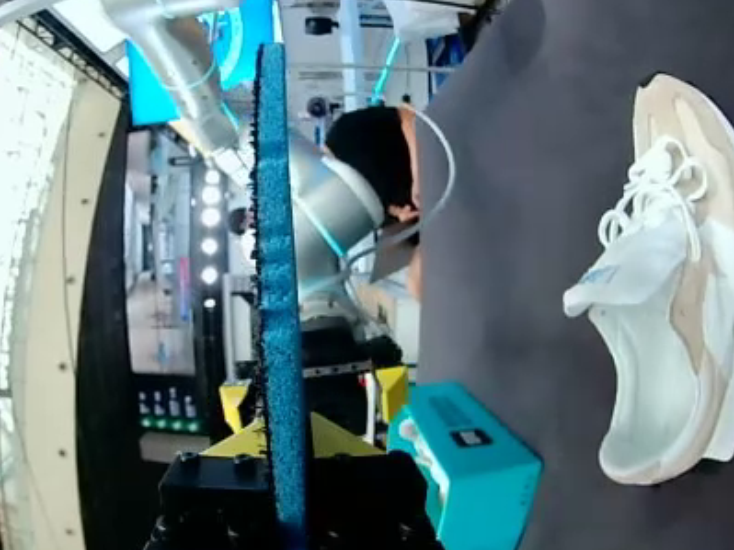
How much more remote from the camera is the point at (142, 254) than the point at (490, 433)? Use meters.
4.89
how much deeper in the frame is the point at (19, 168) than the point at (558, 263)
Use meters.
3.01
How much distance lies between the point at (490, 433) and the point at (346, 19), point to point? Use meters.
2.51
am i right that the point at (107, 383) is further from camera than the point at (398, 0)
Yes
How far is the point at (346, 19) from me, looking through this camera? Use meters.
2.16
